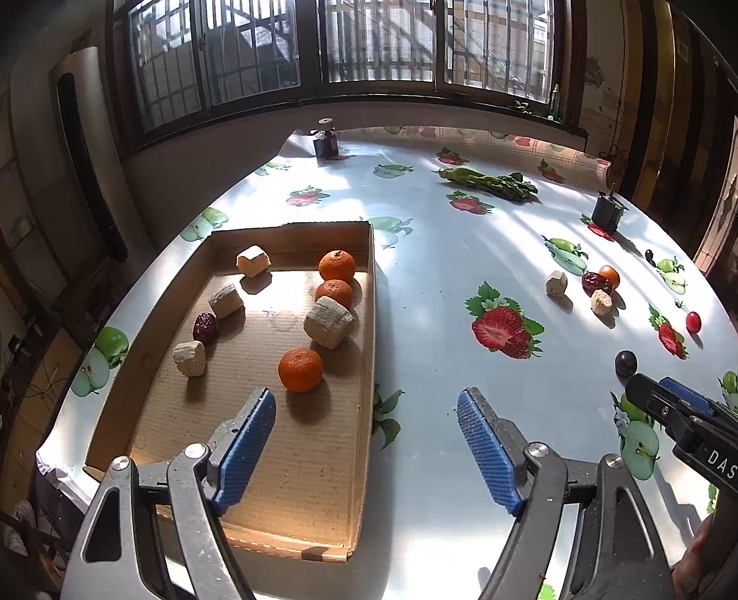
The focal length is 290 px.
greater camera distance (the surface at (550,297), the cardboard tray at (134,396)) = surface at (550,297)
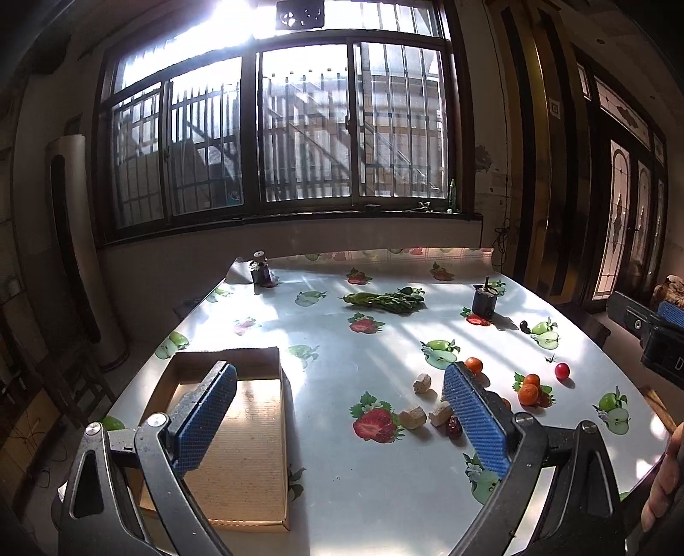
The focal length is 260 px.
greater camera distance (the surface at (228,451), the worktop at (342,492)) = surface at (228,451)
